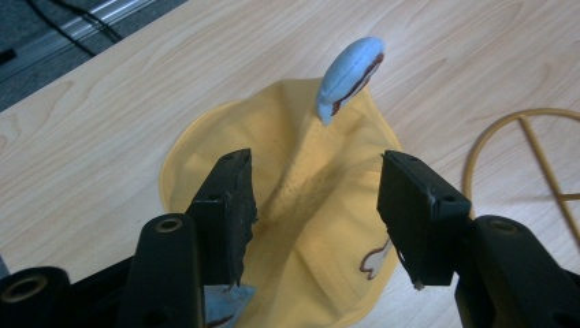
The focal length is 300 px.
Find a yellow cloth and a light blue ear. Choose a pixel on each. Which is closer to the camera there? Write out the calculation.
Yellow cloth: pixel (319, 228), depth ≈ 14.7 cm
Light blue ear: pixel (353, 67), depth ≈ 11.3 cm
Depths: 11.3 < 14.7
Closer to the camera: light blue ear
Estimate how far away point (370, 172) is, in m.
0.143
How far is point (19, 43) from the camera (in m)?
0.944
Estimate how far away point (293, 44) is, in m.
0.278
